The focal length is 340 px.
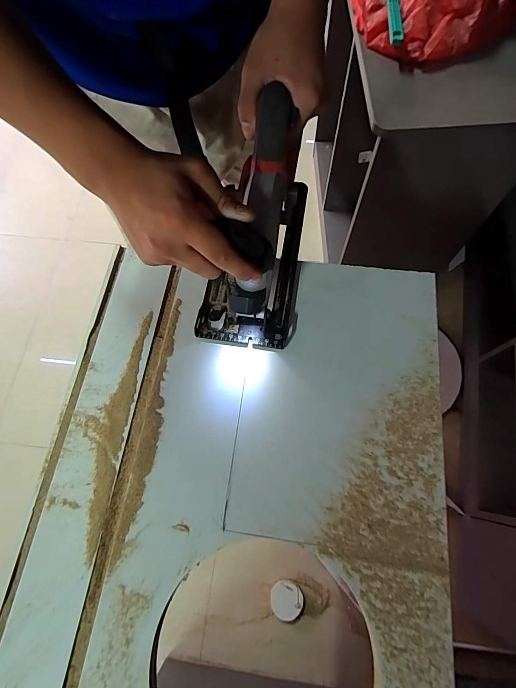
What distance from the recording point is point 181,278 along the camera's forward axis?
41.9 centimetres

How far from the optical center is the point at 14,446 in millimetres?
1149

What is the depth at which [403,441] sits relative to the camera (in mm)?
341

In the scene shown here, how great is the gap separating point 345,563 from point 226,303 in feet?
0.933

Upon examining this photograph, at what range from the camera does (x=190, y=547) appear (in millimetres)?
318

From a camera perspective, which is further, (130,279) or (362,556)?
(130,279)

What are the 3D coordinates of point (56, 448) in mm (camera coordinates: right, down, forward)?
(-207, 108, 353)

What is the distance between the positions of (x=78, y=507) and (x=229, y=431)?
0.529 ft

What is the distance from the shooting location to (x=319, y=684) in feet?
2.876

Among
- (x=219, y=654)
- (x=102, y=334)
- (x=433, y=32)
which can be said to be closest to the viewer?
(x=102, y=334)

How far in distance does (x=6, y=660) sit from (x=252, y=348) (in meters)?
0.349

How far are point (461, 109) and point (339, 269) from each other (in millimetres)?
453

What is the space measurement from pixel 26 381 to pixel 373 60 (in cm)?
135.4

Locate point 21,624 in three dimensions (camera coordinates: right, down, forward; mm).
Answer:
(-208, 246, 302)

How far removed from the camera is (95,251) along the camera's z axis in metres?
1.404

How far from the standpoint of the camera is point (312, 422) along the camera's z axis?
352mm

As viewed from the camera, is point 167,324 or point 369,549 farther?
point 167,324

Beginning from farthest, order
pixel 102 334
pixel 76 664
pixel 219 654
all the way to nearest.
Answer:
1. pixel 219 654
2. pixel 102 334
3. pixel 76 664

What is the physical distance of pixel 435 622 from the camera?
28.8 centimetres

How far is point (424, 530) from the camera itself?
12.31 inches

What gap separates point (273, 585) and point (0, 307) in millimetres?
1320

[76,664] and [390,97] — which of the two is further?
[390,97]

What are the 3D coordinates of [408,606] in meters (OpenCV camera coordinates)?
(0.129, 0.224, 0.294)
